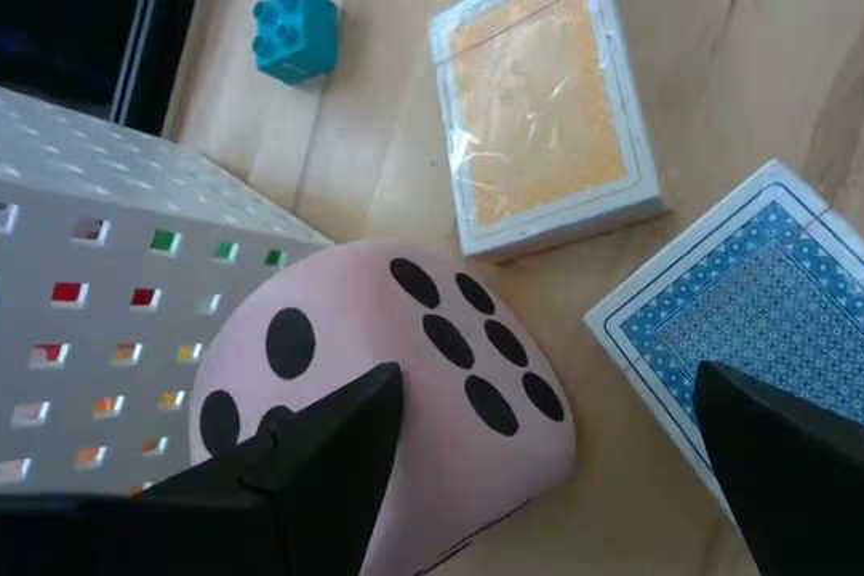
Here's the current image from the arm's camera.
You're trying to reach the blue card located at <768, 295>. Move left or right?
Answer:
right
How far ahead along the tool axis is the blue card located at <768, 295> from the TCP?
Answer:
about 0.020 m
